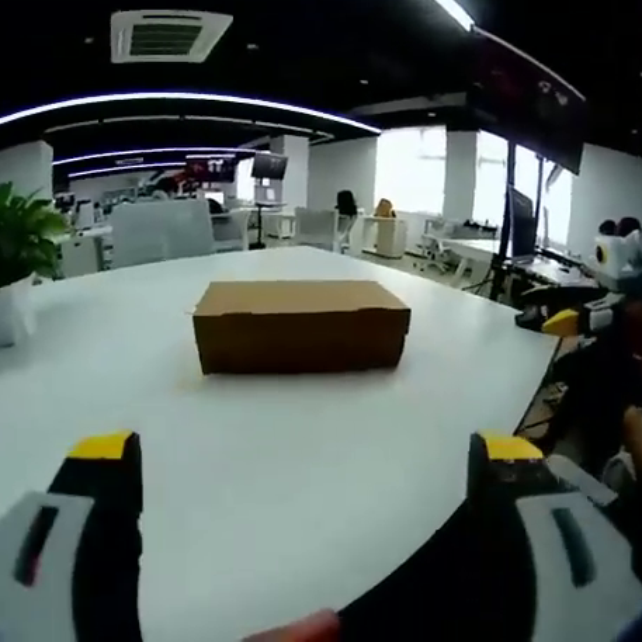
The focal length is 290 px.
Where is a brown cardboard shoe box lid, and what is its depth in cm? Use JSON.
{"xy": [254, 326], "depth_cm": 38.6}
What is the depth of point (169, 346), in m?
0.47
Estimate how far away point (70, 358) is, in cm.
40.2
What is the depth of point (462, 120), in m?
3.99
